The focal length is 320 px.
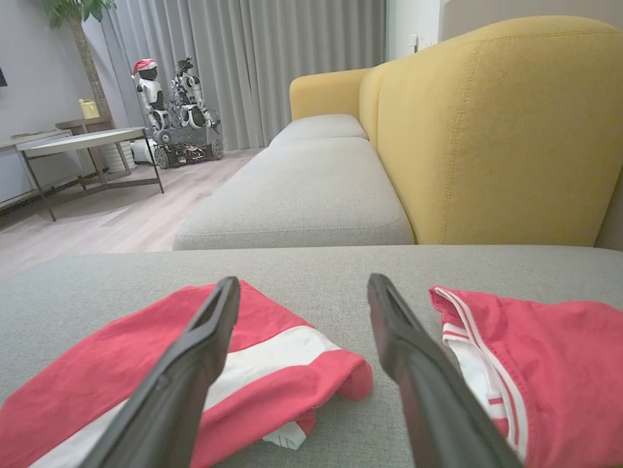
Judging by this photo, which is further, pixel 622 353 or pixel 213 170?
pixel 213 170

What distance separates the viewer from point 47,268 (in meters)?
0.551

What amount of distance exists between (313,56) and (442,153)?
339.1 cm

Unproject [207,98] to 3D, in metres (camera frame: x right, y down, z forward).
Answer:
(-1.194, -1.546, 3.728)

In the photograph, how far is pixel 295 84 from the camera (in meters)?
2.888

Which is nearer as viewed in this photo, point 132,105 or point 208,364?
point 208,364

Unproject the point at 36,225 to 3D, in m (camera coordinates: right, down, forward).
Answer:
(-1.773, -0.057, 1.965)

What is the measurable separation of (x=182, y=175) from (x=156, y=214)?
1056 mm

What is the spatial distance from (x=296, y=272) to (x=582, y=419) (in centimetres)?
31.7

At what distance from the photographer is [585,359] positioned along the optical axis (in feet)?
0.738

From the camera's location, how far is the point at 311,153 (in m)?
1.257

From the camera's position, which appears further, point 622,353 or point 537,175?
point 537,175

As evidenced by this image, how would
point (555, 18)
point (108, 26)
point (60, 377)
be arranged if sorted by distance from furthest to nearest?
point (108, 26) > point (555, 18) > point (60, 377)

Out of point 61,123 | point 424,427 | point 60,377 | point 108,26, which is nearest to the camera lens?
point 424,427

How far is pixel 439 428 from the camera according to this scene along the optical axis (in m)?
0.058

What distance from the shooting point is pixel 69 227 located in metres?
1.877

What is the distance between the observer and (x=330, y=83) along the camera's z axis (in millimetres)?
2769

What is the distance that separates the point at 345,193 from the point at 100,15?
3.424 meters

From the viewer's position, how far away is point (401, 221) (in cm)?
71.0

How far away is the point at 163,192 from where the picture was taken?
237.9 centimetres

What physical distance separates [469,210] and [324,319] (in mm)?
394

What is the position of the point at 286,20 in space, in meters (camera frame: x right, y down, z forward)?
(-0.257, -2.168, 3.384)

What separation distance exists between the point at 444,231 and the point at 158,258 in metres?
0.528
